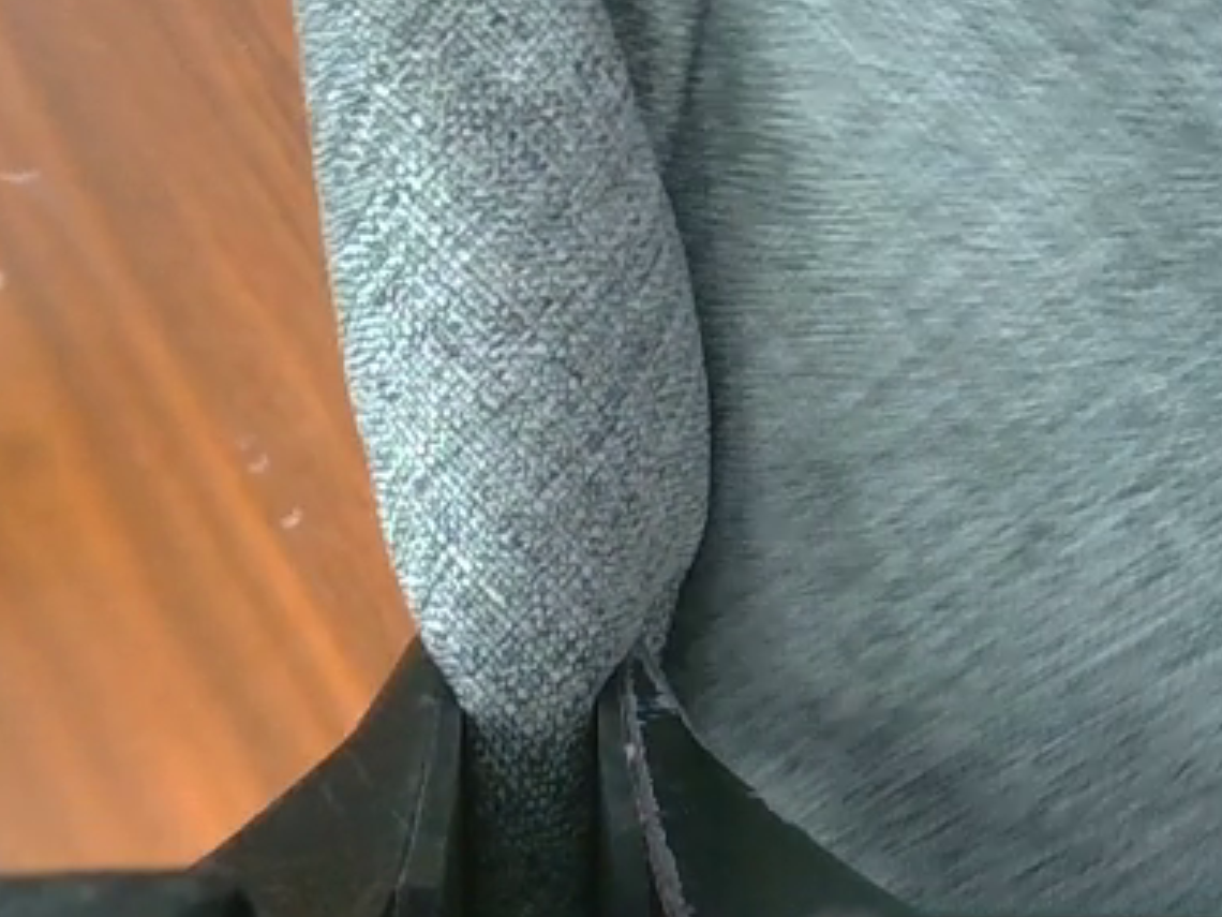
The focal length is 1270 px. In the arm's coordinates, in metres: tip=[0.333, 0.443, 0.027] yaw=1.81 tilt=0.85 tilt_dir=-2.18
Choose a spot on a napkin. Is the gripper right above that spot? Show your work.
Napkin: at (509, 358)
Spot straight below the gripper: (600, 629)
Gap right in the image ≈ 0.014 m (measured parallel to the ground, though from here the point appears left of the landing spot)
Gap up in the image ≈ 0.040 m
Image right, in the arm's axes = (cos(yaw), sin(yaw)) = (cos(1.81), sin(1.81)) = (-0.237, 0.972)
Image up, in the arm's axes = (-sin(yaw), cos(yaw)) = (-0.972, -0.237)
Move = gap right × image right + gap up × image up = 0.014 × (-0.237, 0.972) + 0.040 × (-0.972, -0.237) = (-0.042, 0.004) m
New position = tip + move = (0.333, 0.443) + (-0.042, 0.004) = (0.291, 0.447) m
Length of the move = √((-0.042)² + 0.004²) = 0.042 m
Lined up (within 0.02 m)? 0.042 ≥ 0.02, so no
